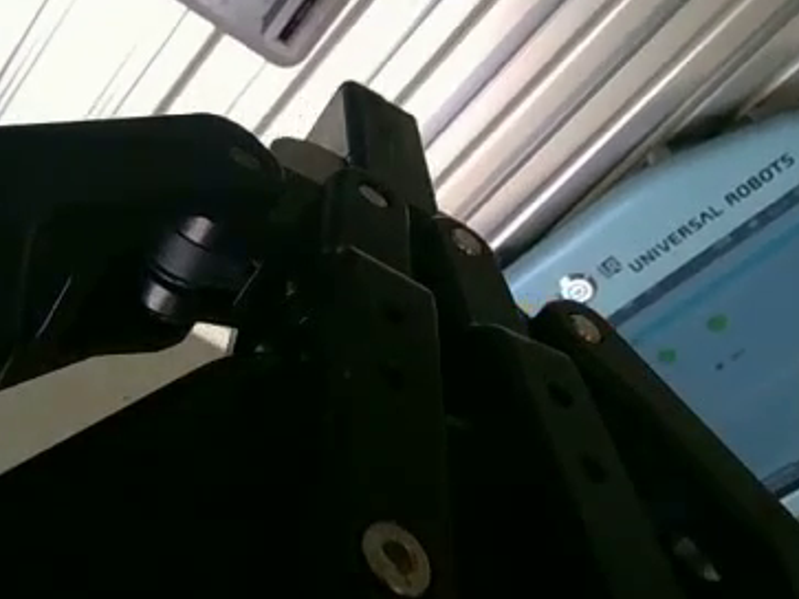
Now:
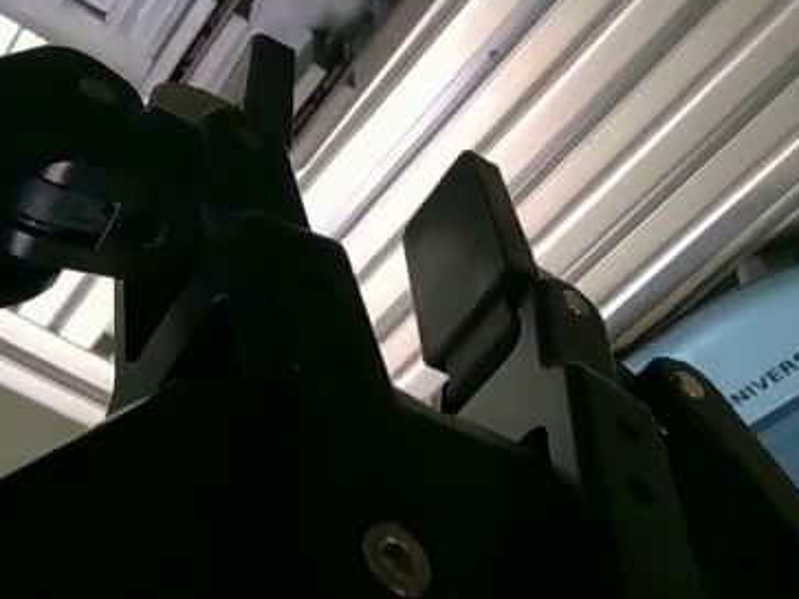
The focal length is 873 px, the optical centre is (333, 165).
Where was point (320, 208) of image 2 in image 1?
[314, 97]
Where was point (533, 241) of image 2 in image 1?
[485, 130]
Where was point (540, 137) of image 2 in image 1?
[490, 42]
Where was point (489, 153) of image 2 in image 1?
[449, 54]
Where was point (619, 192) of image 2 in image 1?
[553, 90]
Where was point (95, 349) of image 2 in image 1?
hidden
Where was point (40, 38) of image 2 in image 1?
out of view
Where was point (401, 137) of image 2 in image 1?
[379, 39]
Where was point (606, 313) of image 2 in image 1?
[544, 195]
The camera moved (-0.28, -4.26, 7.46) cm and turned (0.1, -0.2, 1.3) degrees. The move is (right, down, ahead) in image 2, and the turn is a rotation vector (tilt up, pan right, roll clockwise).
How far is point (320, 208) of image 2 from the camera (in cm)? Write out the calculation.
Match in image 1: (314, 97)
Lens distortion: small
Without the rotation = (314, 97) rotated by (-0.1, 0.2, -1.3) degrees = (316, 99)
Disparity in y = 99 - 208 = -109 px
Pixels from centre = 99 - 165 = -66 px
Depth = (focal length * move down - pixels from centre * move ahead) / disparity = (873 * (-4.26) - (-66) * 7.46) / (-109) = (-3718.98 - (-492.36)) / (-109) = -3226.62 / (-109) = 29.6 cm
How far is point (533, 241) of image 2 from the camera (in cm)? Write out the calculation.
Match in image 1: (485, 130)
Lens distortion: small
Without the rotation = (485, 130) rotated by (-0.1, 0.2, -1.3) degrees = (487, 128)
Disparity in y = 128 - 241 = -113 px
Pixels from centre = 128 - 165 = -37 px
Depth = (focal length * move down - pixels from centre * move ahead) / disparity = (873 * (-4.26) - (-37) * 7.46) / (-113) = (-3718.98 - (-276.02)) / (-113) = -3442.96 / (-113) = 30.5 cm
